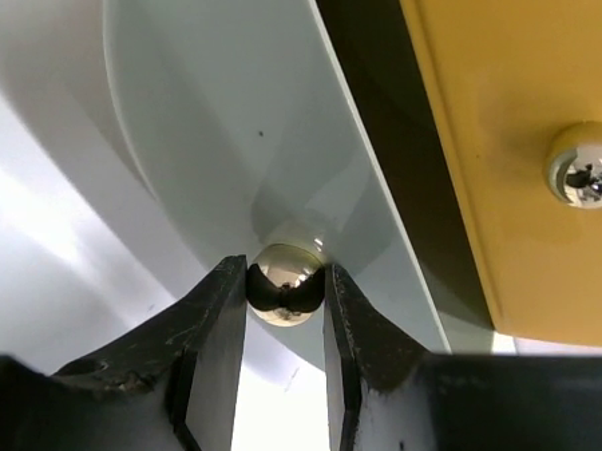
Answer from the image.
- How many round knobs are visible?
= There are two round knobs visible.
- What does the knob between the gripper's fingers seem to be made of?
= It seems to be made of shiny metal.
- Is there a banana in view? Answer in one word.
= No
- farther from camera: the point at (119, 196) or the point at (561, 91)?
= point at (119, 196)
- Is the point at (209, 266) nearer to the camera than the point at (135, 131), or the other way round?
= point at (135, 131)
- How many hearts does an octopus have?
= Three hearts
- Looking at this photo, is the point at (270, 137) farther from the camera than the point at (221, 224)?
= no
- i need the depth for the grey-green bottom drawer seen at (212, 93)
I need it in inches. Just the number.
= 5.1
